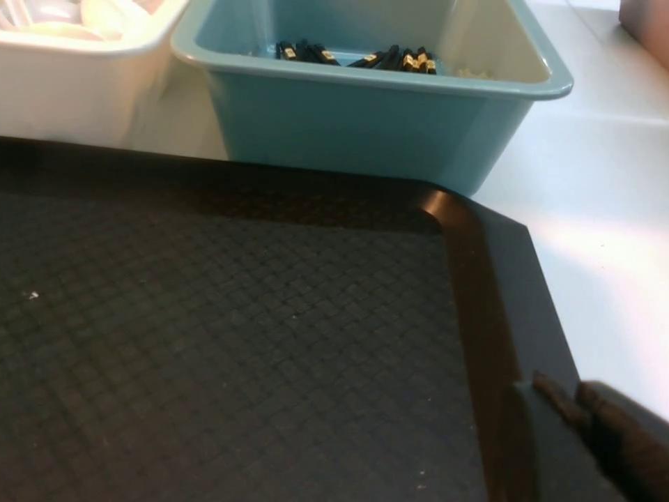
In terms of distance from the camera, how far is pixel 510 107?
0.359 m

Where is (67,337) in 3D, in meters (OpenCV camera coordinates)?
(-0.123, 0.040, 0.291)

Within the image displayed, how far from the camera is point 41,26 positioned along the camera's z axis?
463mm

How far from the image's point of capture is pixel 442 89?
34.8 cm

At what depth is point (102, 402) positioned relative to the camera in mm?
263

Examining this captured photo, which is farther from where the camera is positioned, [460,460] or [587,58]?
[587,58]

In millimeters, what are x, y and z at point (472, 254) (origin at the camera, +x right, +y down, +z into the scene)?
(77, 2, 351)

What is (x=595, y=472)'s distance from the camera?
97mm

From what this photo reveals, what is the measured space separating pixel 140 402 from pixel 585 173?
1.142ft

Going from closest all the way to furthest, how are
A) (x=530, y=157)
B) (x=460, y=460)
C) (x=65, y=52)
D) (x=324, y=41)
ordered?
(x=460, y=460) < (x=65, y=52) < (x=530, y=157) < (x=324, y=41)

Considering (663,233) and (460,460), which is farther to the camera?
(663,233)

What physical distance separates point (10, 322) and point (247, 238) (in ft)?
0.420

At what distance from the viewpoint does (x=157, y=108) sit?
1.588 feet

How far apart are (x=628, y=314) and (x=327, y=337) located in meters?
0.166

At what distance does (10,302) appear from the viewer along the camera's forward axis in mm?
306

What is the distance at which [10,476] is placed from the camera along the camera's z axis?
9.20 inches

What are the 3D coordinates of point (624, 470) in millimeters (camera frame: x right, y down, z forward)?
(41, 31, 89)

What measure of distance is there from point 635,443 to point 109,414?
0.220 meters

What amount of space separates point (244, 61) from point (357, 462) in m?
0.218

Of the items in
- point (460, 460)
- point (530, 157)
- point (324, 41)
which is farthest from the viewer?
point (324, 41)

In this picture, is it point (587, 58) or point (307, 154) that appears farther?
point (587, 58)

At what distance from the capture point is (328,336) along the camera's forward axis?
304 millimetres
